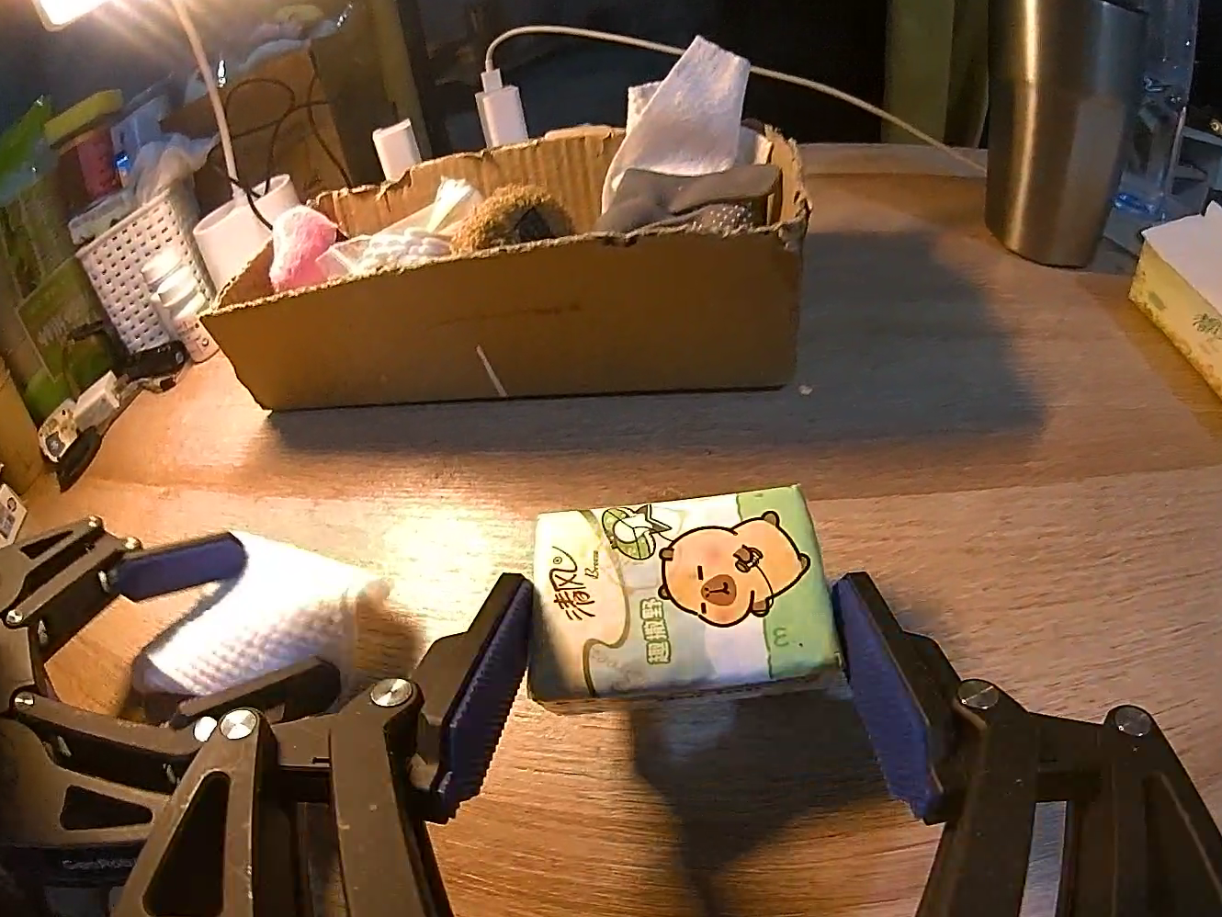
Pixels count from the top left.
How wide do my fingers need to spread to hold the tissue pack seen at x=678, y=595? Answer in cm.
6.0 cm.
Which sits further from the lens, the tissue pack seen at x=678, y=595 or the white cloth seen at x=683, y=127?
The white cloth.
